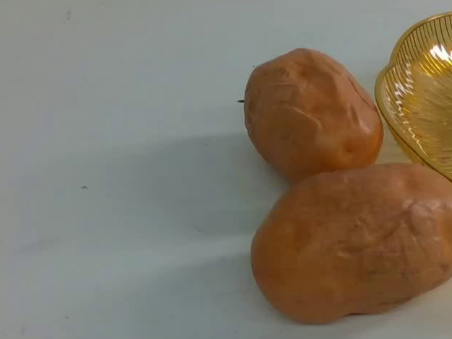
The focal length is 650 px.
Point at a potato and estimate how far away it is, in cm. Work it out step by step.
Pixel: (365, 235)
Edges: (351, 170), (378, 312)
Size in the image = √((378 − 351)² + (312 − 170)²) = 145 px
Actual size ≈ 6.1 cm
Depth = focal length × actual size / size in the image = 650 × 6.1 / 145 = 27.3 cm
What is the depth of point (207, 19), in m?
0.533
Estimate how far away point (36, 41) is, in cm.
51.9
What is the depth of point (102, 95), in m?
0.452
